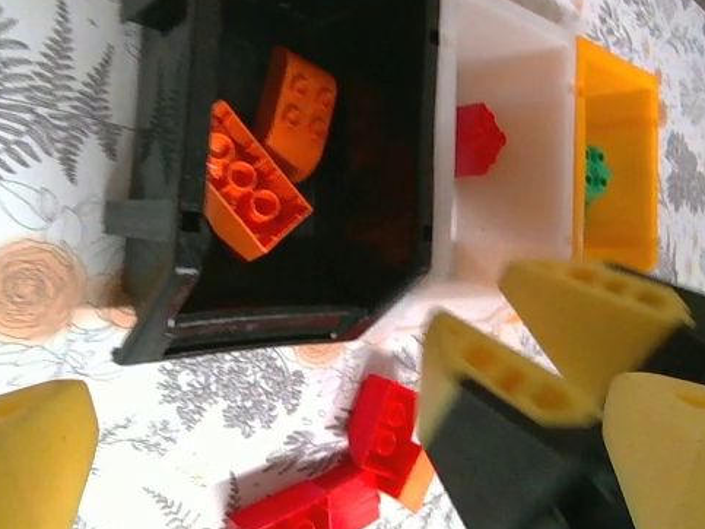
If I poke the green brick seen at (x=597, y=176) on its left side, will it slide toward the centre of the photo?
no

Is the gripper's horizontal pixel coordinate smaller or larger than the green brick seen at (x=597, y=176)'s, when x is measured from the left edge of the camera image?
smaller

